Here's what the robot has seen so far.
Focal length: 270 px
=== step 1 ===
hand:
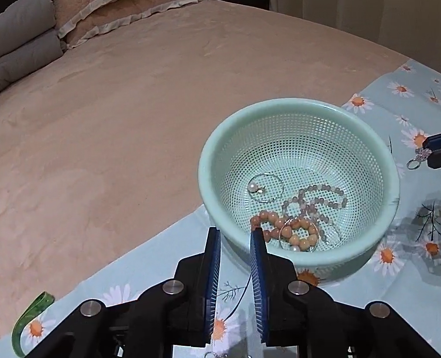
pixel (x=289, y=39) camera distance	64.9 cm
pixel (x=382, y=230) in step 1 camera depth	20.2 cm
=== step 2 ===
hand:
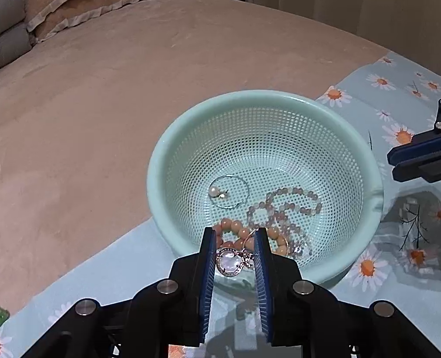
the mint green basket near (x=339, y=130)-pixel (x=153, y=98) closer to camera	the mint green basket near (x=339, y=130)
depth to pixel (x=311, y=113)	27.1 cm
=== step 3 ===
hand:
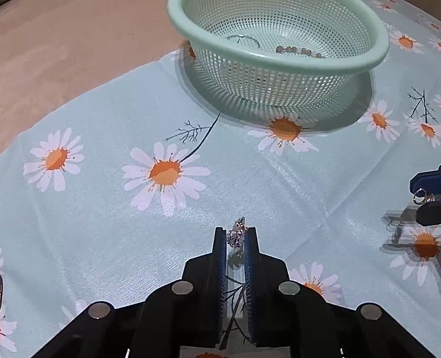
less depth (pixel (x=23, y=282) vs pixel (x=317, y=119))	pixel (x=23, y=282)
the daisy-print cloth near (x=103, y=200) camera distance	17.7 cm
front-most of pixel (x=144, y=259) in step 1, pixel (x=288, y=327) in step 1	pixel (x=288, y=327) in step 1
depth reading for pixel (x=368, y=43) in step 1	63.3 cm
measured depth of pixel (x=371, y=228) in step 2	18.4 cm
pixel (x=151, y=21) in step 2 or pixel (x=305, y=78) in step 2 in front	pixel (x=305, y=78) in step 2
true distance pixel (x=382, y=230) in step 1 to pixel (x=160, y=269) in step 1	22.5 cm
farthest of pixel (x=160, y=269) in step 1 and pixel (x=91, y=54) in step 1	pixel (x=91, y=54) in step 1
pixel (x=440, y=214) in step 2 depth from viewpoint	25.6 cm
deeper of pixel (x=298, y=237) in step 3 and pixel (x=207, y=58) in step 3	pixel (x=207, y=58) in step 3
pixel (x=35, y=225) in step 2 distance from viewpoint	27.5 cm
